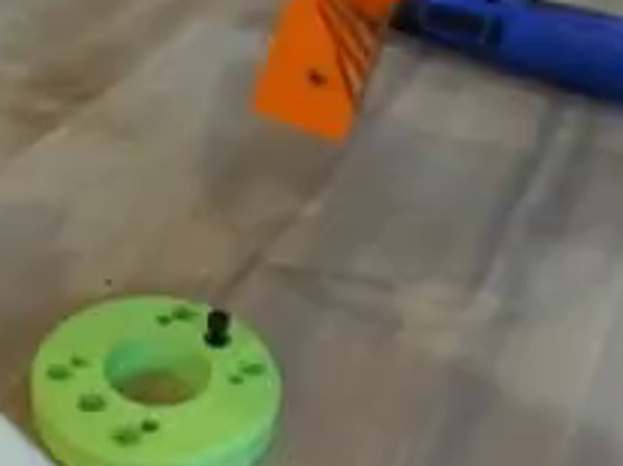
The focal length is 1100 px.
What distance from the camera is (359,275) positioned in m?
0.49

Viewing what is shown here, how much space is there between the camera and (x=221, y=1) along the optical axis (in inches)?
28.06

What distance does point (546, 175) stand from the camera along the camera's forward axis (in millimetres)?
583

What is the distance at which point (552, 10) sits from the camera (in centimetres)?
65.8

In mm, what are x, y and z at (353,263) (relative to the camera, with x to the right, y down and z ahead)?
(18, 14, 493)

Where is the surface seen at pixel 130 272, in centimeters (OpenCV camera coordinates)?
(-7.8, 1.7, 46.5)

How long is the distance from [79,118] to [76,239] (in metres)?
0.11

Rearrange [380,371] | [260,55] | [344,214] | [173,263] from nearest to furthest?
[380,371] → [173,263] → [344,214] → [260,55]

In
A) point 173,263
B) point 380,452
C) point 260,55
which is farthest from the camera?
point 260,55

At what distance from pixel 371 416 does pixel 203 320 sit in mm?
73

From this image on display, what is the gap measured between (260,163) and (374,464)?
0.20 metres

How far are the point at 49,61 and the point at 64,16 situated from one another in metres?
0.06

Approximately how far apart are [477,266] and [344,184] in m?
0.08

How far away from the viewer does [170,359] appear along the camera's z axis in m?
0.41

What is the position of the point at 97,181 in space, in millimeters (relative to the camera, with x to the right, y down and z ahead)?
(-103, -25, 519)

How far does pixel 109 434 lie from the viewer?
36.0 cm

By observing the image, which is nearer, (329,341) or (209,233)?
(329,341)

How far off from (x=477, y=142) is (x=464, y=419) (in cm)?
21.8

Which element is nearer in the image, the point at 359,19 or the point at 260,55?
the point at 359,19

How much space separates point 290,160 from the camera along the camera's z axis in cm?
55.9

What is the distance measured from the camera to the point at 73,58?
0.62 metres

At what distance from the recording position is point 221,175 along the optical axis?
0.54 m

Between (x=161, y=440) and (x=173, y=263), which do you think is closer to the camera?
(x=161, y=440)
